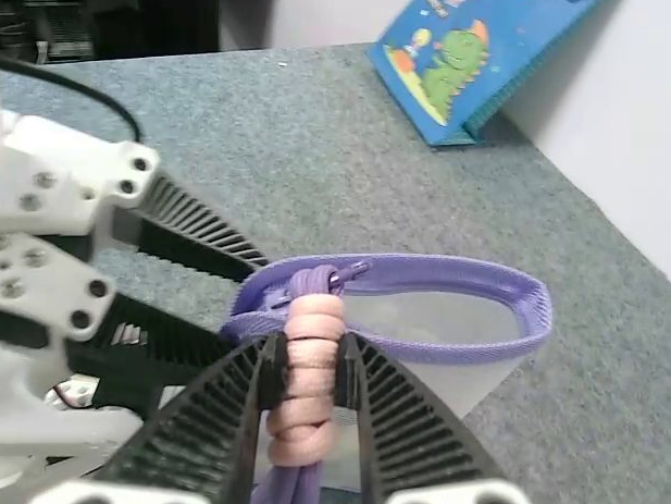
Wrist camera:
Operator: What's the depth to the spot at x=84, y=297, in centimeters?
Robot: It's about 13.6 cm away.
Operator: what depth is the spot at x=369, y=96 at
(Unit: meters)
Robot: I'd say 0.631 m.
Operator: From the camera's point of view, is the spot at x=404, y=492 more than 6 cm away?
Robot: yep
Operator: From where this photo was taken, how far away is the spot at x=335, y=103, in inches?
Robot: 24.0 in.
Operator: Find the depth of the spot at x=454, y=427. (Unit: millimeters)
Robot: It's roughly 93 mm from the lens.
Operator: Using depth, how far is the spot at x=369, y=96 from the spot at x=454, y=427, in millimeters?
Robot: roughly 586 mm
